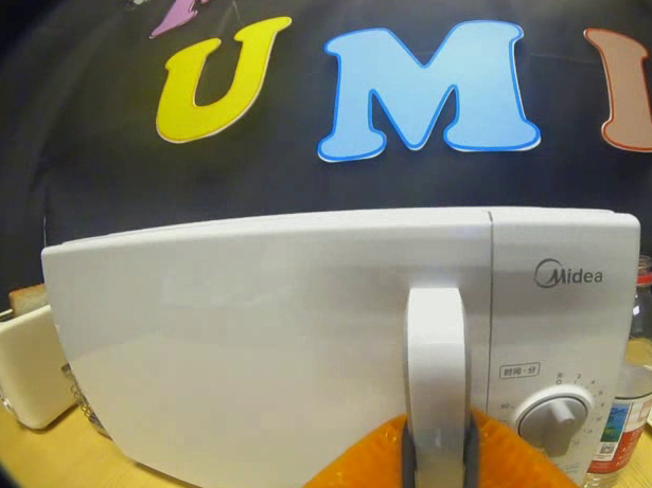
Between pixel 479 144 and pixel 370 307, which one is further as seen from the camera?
pixel 479 144

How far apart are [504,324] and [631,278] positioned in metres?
0.063

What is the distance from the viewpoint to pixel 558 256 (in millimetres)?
112

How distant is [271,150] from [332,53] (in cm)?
23.0

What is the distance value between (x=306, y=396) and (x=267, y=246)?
7.7 centimetres

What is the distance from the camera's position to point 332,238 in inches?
5.29

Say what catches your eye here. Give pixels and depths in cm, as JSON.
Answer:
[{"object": "microwave", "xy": [261, 354], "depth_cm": 14.7}]

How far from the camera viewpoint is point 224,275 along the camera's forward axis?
149mm

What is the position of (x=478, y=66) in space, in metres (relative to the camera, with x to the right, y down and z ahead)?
(0.219, -0.351, 0.469)

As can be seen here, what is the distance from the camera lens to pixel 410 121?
1.664 feet

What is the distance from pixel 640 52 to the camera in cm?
36.6

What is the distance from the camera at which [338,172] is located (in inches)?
21.61

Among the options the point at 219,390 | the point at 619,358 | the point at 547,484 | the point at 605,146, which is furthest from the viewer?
the point at 605,146

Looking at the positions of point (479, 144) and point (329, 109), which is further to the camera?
point (329, 109)

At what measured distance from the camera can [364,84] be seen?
1.733ft

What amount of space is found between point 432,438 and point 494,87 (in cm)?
56.9

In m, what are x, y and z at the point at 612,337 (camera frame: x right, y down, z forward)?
(0.123, 0.046, 0.109)

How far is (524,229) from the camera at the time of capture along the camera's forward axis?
11.5 cm
